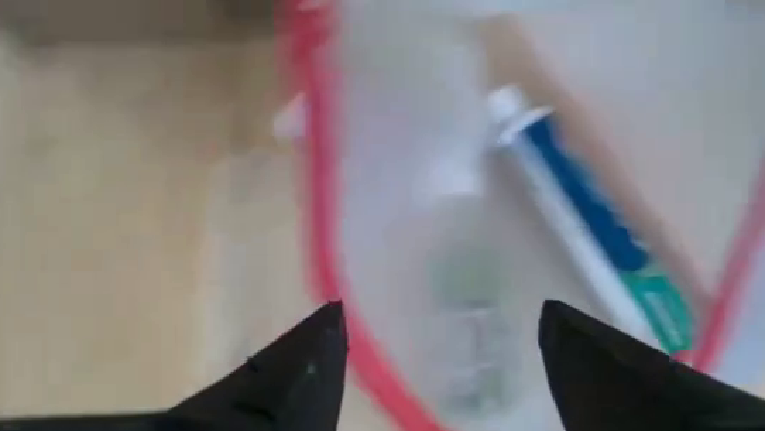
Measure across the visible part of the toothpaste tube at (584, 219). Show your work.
True span: about 21.5 cm
Opposite edges: (495, 92), (676, 352)
Apparent span = sqrt((676 - 495)^2 + (352 - 92)^2) = 317 px
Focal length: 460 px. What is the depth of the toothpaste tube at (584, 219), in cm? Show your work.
Distance from the camera = focal length * true span / apparent span = 460 * 21.5 / 317 = 31.2 cm
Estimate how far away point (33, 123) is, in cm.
29.6
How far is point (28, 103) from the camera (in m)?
0.297
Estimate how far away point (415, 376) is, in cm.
29.0
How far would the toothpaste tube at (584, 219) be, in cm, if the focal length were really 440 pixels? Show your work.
Distance from the camera = focal length * true span / apparent span = 440 * 21.5 / 317 = 29.8 cm
